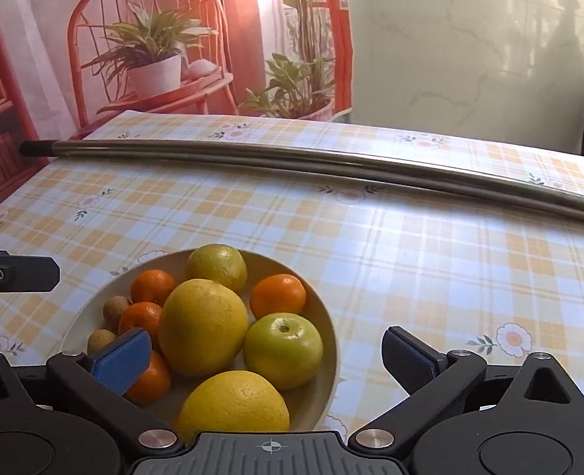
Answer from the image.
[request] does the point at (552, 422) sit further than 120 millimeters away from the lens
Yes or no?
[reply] No.
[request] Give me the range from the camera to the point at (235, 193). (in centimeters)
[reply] Approximately 40.3 centimeters.
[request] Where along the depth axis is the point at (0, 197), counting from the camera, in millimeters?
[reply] Approximately 631 millimeters.
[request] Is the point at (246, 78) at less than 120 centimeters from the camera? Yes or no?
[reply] Yes.
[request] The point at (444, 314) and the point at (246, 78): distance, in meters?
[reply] Approximately 0.904 meters.
